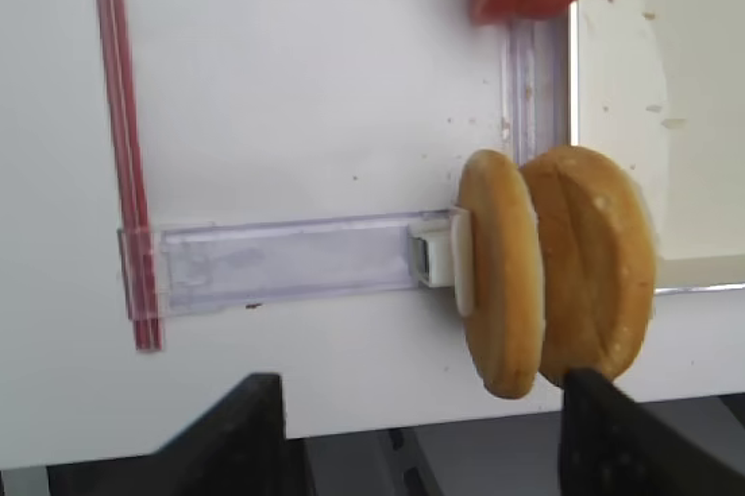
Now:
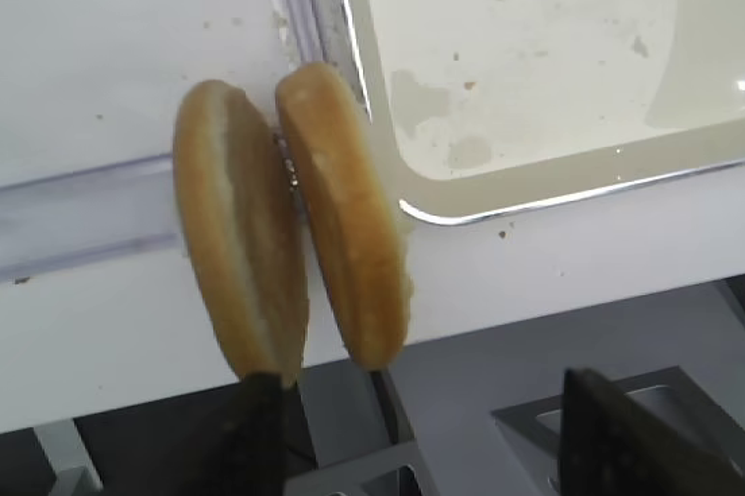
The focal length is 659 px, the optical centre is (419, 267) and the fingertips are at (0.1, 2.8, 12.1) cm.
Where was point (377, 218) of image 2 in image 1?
[645, 248]
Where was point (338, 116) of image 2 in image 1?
[611, 174]
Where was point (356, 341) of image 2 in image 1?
[598, 353]
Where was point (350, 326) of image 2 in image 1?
[592, 342]
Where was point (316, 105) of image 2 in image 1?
[588, 167]
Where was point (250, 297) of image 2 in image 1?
[542, 299]
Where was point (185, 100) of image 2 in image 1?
[474, 158]
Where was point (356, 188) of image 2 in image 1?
[631, 223]
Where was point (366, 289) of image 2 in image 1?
[628, 304]
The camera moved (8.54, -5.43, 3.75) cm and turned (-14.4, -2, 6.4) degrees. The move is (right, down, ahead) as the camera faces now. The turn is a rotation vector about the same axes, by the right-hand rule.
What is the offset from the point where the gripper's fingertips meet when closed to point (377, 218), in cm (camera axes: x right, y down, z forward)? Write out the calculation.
Match in image 1: (645, 248)
Lens distortion: small
Without the rotation = (645, 248) rotated by (14.4, 2, -6.4) degrees = (669, 48)
Disparity in x = 669 - 377 = 292 px
Pixels from centre = 669 - 419 = 250 px
Depth = (focal length · move right - pixels from centre · move ahead) / disparity = (659 · 8.54 - 250 · 3.75) / 292 = (5627.86 - 937.5) / 292 = 4690.36 / 292 = 16.1 cm
Right of the camera = (x - centre x) · depth / focal length = (377 - 419) · 16.1 / 659 = -1.0 cm
Down from the camera = (y - centre y) · depth / focal length = (218 - 267) · 16.1 / 659 = -1.2 cm
From the fingertips = (right, down, depth) - fingertips = (-1.0, -1.2, 16.1) - (0.1, 2.8, 12.1) = (-1.1, -4.0, 4.0) cm
Would closing now pinch that exact spot? no
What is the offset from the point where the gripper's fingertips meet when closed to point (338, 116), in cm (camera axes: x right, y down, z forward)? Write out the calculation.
Match in image 1: (611, 174)
Lens distortion: small
Without the rotation = (611, 174) rotated by (14.4, 2, -6.4) degrees = (630, -32)
Disparity in x = 630 - 338 = 292 px
Pixels from centre = 630 - 419 = 211 px
Depth = (focal length · move right - pixels from centre · move ahead) / disparity = (659 · 8.54 - 211 · 3.75) / 292 = (5627.86 - 791.25) / 292 = 4836.61 / 292 = 16.6 cm
Right of the camera = (x - centre x) · depth / focal length = (338 - 419) · 16.6 / 659 = -2.0 cm
Down from the camera = (y - centre y) · depth / focal length = (116 - 267) · 16.6 / 659 = -3.8 cm
From the fingertips = (right, down, depth) - fingertips = (-2.0, -3.8, 16.6) - (0.1, 2.8, 12.1) = (-2.1, -6.6, 4.5) cm
Would closing now pinch that exact spot? no
